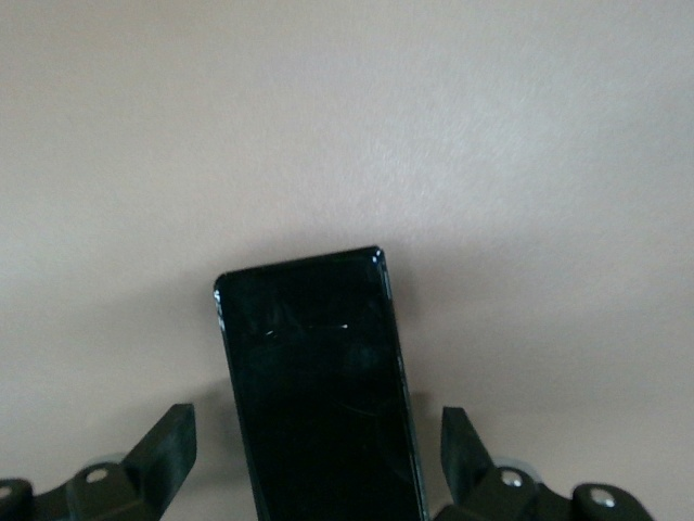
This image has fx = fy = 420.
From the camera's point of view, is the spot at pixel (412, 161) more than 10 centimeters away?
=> Yep
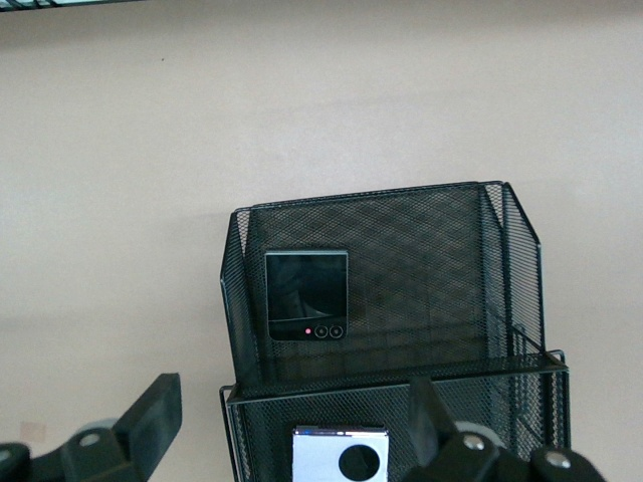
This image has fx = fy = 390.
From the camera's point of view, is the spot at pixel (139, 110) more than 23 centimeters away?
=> Yep
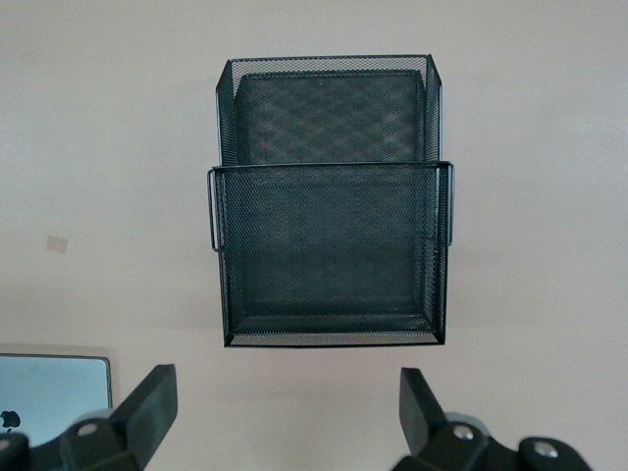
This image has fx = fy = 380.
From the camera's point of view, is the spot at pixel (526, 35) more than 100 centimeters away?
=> Nope
